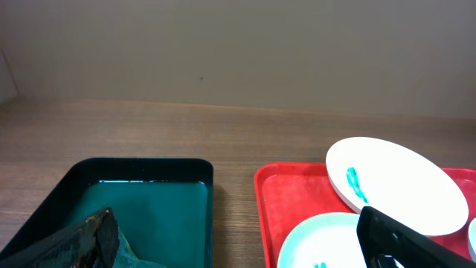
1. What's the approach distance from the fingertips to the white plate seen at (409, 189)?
Something like 222 mm.
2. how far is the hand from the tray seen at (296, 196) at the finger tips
roughly 270 mm
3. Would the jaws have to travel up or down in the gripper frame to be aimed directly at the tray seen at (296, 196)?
It's down.
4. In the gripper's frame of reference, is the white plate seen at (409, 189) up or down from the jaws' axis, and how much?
It's 164 mm down in the gripper's frame.
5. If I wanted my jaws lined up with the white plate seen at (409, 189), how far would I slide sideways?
Probably 262 mm right.
